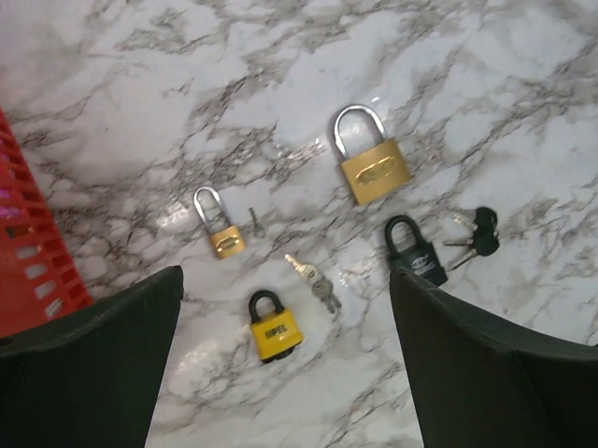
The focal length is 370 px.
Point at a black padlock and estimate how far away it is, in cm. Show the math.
Position in the image: (420, 259)
Opposite edges: (389, 264), (431, 243)
Span in the image = √((431 - 389)² + (264 - 243)²) = 47 px
True span ≈ 5.0 cm
Depth = focal length · true span / span in the image = 370 · 5.0 / 47 = 39.4 cm
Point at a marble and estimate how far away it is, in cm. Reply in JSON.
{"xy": [137, 103], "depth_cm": 34.6}
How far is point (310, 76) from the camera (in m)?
0.379
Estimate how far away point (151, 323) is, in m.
0.119
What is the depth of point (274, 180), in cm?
37.9
